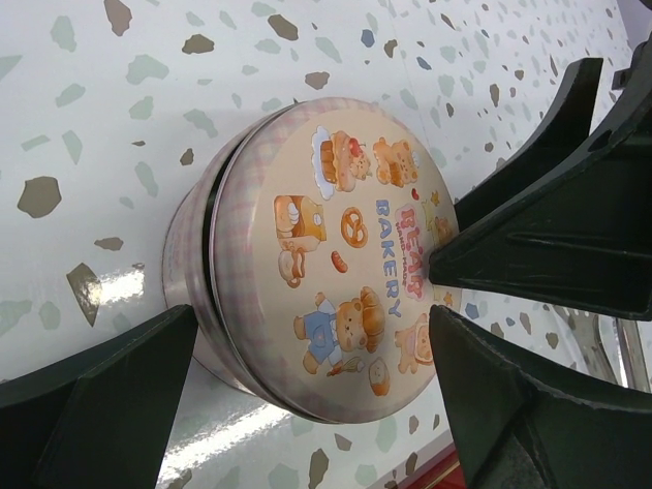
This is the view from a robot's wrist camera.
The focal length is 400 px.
Looking from the camera, how much further away is the surface at column 465, row 36 than the surface at column 457, row 255? Roughly is fine. Write numbers in words. Answer: twenty centimetres
Depth difference? the surface at column 598, row 38 vs. the surface at column 237, row 104. Roughly is fine. Write numbers in words. Answer: thirty centimetres
I want to know how far the surface at column 499, row 209 is from the camera. Roughly is fine. Write numbers in words. Answer: sixteen centimetres
Estimate how far from the lens the surface at column 262, row 47 is. Roughly is fine. Write numbers in words. Answer: twenty-five centimetres
The surface at column 551, row 179 is how far from the camera? Roughly is fine. Write numbers in words. Answer: fifteen centimetres
What is the direct line distance between the surface at column 465, row 36 and the surface at column 551, row 179? Roughly is fine. Write numbers in words. Answer: twenty-seven centimetres
